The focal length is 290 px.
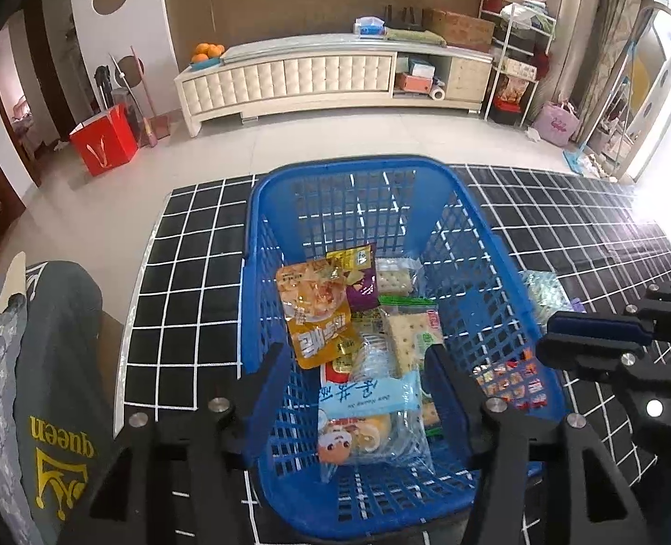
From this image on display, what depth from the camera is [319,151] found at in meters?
1.168

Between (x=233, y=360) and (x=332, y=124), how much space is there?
4.336 feet

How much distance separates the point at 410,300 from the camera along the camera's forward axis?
26.2 cm

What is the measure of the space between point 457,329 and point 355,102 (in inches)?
56.37

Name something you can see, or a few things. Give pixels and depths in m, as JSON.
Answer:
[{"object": "orange pouch", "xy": [313, 310], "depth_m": 0.242}, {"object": "light-blue packet", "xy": [371, 395], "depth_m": 0.197}, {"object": "black grid mat", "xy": [181, 257], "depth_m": 0.335}, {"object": "blue basket", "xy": [276, 220], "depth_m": 0.238}]

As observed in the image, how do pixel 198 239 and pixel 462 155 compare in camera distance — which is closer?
pixel 198 239

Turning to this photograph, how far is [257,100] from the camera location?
123.7 centimetres

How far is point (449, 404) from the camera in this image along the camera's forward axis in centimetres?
7.8

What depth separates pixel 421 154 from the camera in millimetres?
1158

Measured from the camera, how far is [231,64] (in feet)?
3.415

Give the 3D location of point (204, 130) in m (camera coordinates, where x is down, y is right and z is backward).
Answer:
(-0.786, -0.742, -1.352)

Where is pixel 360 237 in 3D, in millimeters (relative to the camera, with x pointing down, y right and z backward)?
(-37, 26, -305)

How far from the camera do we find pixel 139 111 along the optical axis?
1.263m

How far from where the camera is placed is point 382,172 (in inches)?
9.37

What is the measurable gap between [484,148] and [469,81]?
439 mm

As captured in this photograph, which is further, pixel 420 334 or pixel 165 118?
pixel 165 118

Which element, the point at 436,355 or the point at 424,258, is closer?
the point at 436,355

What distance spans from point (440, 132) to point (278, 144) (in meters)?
0.796
